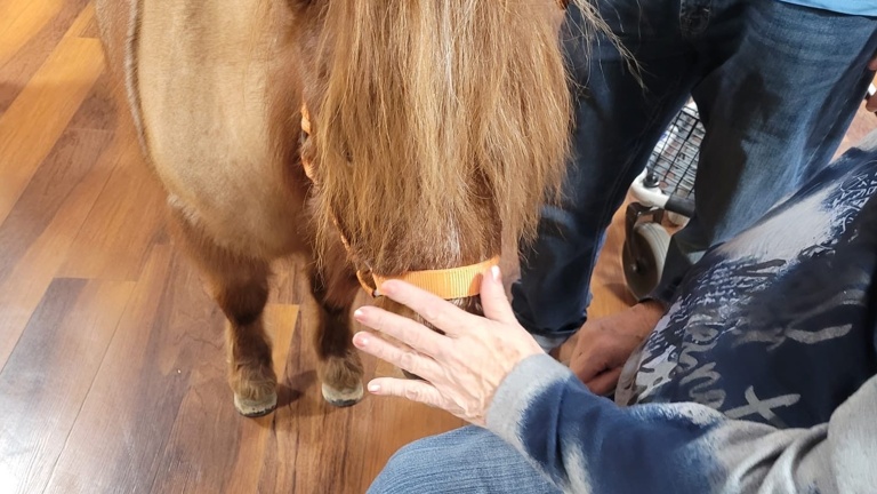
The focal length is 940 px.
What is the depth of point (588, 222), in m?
1.38
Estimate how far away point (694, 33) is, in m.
1.13
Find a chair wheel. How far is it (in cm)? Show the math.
Position in the image: (644, 257)
Opposite edges: (636, 297), (652, 223)
Span in the image = √((652 - 636)² + (297 - 223)²) = 76 px
Physical span ≈ 13.0 cm
Depth = focal length × physical span / span in the image = 940 × 13.0 / 76 = 160.8 cm
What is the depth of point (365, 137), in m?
0.80
